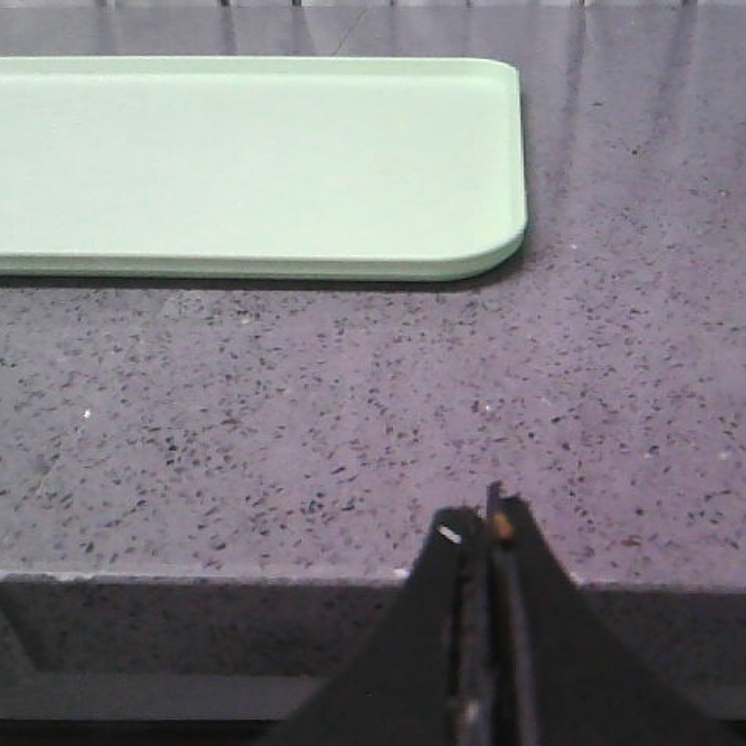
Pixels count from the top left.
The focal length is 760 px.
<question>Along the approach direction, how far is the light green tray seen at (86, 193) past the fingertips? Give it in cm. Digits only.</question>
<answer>24.1</answer>
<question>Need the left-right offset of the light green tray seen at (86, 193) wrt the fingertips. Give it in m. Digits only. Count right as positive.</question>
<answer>-0.172</answer>
